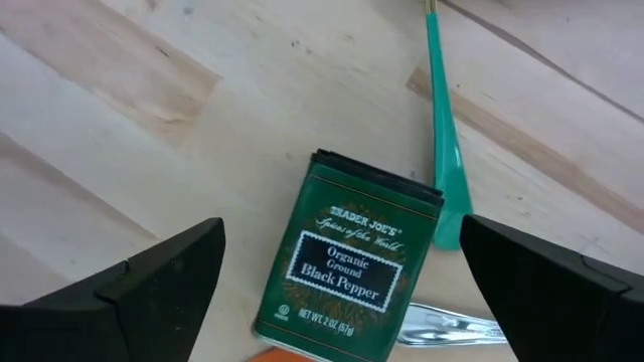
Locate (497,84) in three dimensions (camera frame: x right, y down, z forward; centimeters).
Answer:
(8.5, -4.5, 15.6)

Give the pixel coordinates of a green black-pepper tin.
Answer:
[346, 255]

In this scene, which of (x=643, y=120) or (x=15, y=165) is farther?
(x=15, y=165)

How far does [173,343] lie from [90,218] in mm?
128

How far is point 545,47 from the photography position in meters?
0.15

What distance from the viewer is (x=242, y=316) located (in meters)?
0.17

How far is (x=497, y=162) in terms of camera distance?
0.16 meters

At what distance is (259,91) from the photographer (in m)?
0.16

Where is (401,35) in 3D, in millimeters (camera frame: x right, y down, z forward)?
(39, -70, 158)

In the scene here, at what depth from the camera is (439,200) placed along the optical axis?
0.429ft

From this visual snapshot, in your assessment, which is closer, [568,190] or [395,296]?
[395,296]

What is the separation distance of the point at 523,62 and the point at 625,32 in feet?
0.15

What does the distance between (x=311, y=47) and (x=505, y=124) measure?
0.330 ft

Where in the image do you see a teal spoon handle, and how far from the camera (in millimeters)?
(442,151), 157 millimeters

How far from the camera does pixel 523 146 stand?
0.16 metres

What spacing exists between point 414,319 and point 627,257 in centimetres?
10.5

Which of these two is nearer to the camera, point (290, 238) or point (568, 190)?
point (290, 238)

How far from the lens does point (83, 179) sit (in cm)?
17.0

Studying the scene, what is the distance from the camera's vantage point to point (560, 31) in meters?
0.15
